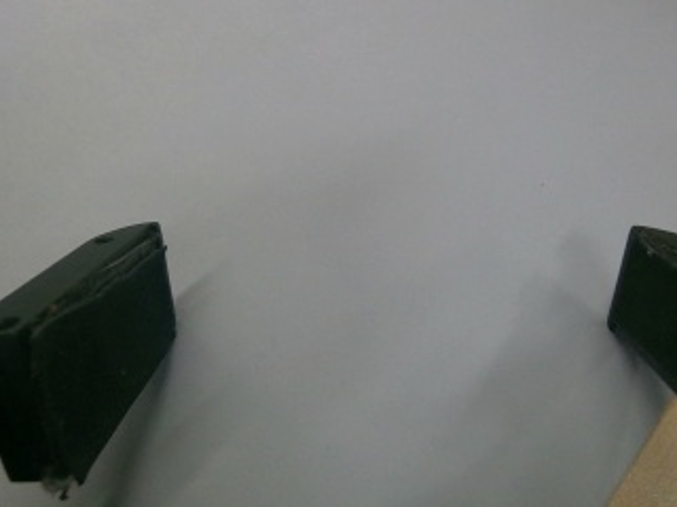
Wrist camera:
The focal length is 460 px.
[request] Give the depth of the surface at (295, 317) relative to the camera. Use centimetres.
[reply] 10.1
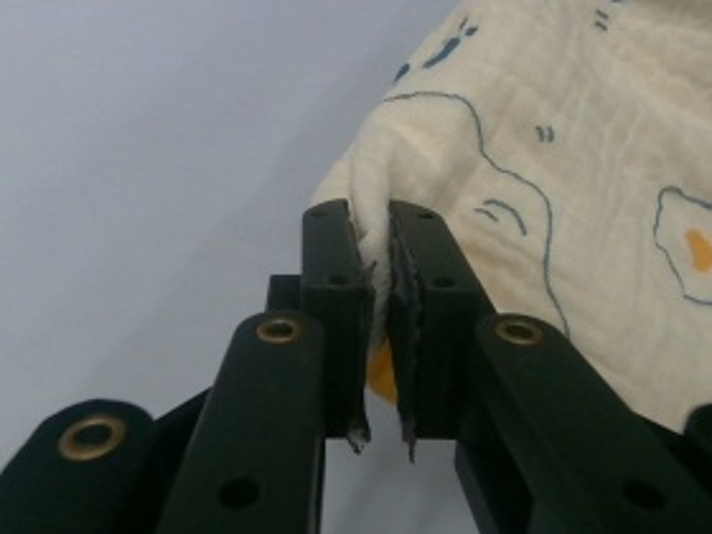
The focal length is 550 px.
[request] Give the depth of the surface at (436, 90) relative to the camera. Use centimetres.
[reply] 15.2
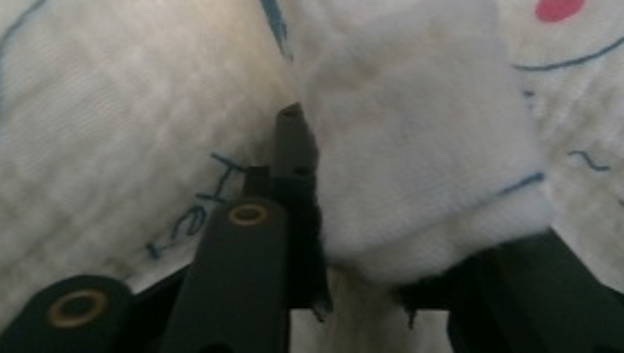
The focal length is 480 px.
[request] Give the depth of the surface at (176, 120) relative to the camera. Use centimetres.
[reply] 10.5
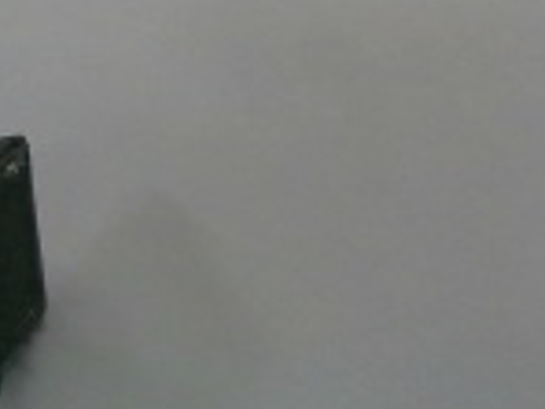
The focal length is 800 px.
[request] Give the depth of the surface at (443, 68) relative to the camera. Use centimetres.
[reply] 12.1
